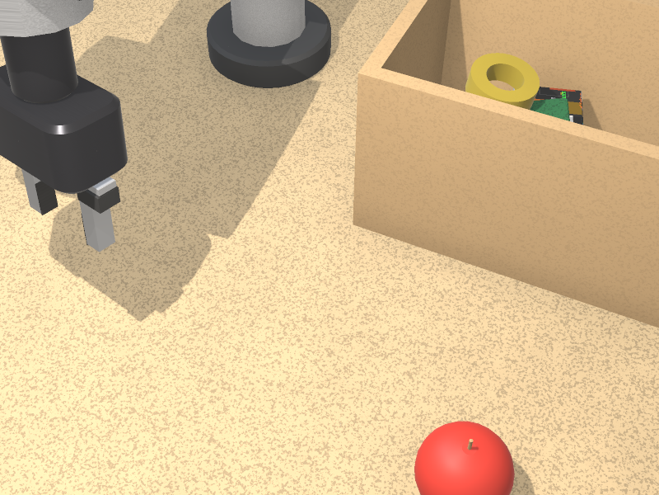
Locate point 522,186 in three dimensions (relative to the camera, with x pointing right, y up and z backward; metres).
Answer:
(0.150, 0.047, -0.713)

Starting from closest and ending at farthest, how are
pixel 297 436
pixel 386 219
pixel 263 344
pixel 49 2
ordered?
pixel 49 2 → pixel 297 436 → pixel 263 344 → pixel 386 219

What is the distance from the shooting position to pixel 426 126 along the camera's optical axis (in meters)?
0.712

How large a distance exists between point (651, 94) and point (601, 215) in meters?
0.187

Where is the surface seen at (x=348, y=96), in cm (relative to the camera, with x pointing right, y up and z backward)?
(1.9, 15.7, -95.3)

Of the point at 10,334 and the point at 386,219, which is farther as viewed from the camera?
the point at 386,219

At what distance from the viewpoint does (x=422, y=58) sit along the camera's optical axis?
0.817m

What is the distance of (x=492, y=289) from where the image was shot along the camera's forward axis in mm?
781

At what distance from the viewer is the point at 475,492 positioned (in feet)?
1.970

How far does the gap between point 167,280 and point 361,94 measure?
231 millimetres

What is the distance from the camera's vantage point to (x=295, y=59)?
0.940 meters

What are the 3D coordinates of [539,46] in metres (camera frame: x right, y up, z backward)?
(0.193, 0.184, -0.839)

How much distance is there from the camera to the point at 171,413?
0.699m

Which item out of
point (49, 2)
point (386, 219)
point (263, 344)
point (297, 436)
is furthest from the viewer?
point (386, 219)

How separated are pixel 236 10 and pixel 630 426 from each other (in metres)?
0.553

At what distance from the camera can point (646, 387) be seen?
2.352ft

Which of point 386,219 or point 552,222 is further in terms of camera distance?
point 386,219

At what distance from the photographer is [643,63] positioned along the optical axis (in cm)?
80.5

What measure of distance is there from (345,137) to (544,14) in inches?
8.76

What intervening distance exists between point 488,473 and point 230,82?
0.530m

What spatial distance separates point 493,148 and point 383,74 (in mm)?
101

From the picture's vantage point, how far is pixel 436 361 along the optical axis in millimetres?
732

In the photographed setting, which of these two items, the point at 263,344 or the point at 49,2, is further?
the point at 263,344
